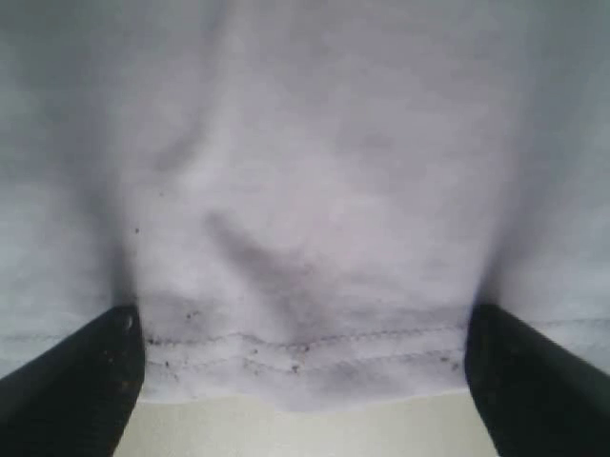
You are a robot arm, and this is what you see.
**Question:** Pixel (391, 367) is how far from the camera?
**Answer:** 12.5 cm.

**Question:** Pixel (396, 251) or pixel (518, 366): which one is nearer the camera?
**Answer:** Pixel (518, 366).

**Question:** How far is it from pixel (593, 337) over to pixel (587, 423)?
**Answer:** 6.2 cm.

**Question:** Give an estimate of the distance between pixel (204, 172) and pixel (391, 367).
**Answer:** 7.0 cm.

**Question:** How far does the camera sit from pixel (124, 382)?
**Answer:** 9.6 cm.

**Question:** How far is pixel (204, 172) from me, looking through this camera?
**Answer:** 10.7 cm.

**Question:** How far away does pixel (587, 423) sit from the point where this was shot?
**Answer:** 7.1 cm.

